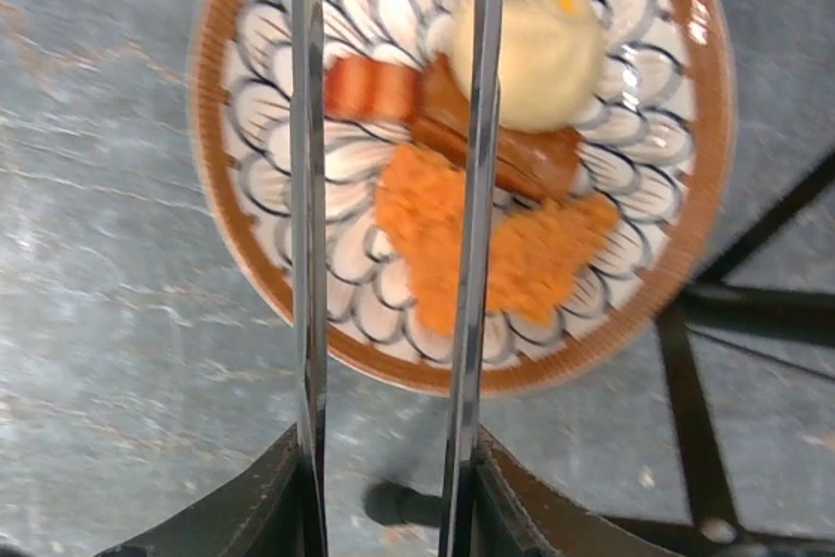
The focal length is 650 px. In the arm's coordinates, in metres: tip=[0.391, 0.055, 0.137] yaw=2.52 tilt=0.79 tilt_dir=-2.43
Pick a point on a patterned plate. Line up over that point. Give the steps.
Patterned plate: at (655, 123)
Spot straight below the gripper: (321, 362)
Offset right in the picture ~ 0.136 m
Offset up in the picture ~ 0.099 m
Picture right, in the arm's axes = (cos(yaw), sin(yaw)) = (cos(2.52), sin(2.52)) = (-0.813, 0.582)
Picture up, in the arm's axes = (-sin(yaw), cos(yaw)) = (-0.582, -0.813)
Move = offset right * picture right + offset up * picture up = 0.136 * (-0.813, 0.582) + 0.099 * (-0.582, -0.813) = (-0.168, -0.001) m
Target = tip + move = (0.391, 0.055) + (-0.168, -0.001) = (0.223, 0.054) m
Distance to move = sqrt((-0.168)**2 + (-0.001)**2) = 0.168 m
Lined up before the move (within 0.02 m)? 0.168 >= 0.02, so no
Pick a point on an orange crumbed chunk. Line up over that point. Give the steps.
Orange crumbed chunk: at (548, 239)
Spot straight below the gripper: (321, 362)
Offset right in the picture ~ 0.080 m
Offset up in the picture ~ 0.049 m
Picture right, in the arm's axes = (cos(yaw), sin(yaw)) = (cos(2.52), sin(2.52)) = (-0.813, 0.582)
Picture up, in the arm's axes = (-sin(yaw), cos(yaw)) = (-0.582, -0.813)
Move = offset right * picture right + offset up * picture up = 0.080 * (-0.813, 0.582) + 0.049 * (-0.582, -0.813) = (-0.094, 0.007) m
Target = tip + move = (0.391, 0.055) + (-0.094, 0.007) = (0.297, 0.062) m
Distance to move = sqrt((-0.094)**2 + 0.007**2) = 0.094 m
Lined up before the move (within 0.02 m)? 0.094 >= 0.02, so no
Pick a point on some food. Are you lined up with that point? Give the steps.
Food: at (553, 48)
Spot straight below the gripper: (321, 362)
Offset right in the picture ~ 0.072 m
Offset up in the picture ~ 0.112 m
Picture right, in the arm's axes = (cos(yaw), sin(yaw)) = (cos(2.52), sin(2.52)) = (-0.813, 0.582)
Picture up, in the arm's axes = (-sin(yaw), cos(yaw)) = (-0.582, -0.813)
Move = offset right * picture right + offset up * picture up = 0.072 * (-0.813, 0.582) + 0.112 * (-0.582, -0.813) = (-0.124, -0.049) m
Target = tip + move = (0.391, 0.055) + (-0.124, -0.049) = (0.267, 0.006) m
Distance to move = sqrt((-0.124)**2 + (-0.049)**2) = 0.133 m
Lined up (within 0.02 m)? 0.133 >= 0.02, so no
